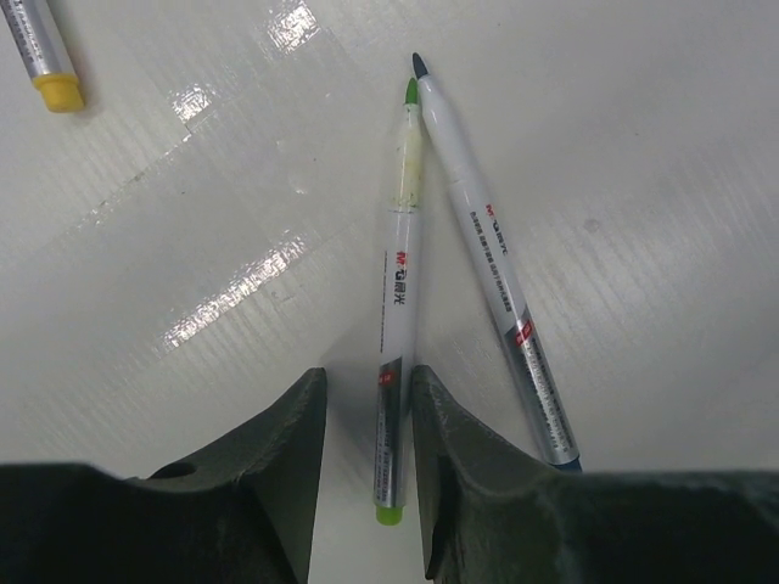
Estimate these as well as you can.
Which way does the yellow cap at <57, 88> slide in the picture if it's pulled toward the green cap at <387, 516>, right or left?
right
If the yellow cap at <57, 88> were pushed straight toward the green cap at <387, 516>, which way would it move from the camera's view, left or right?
right
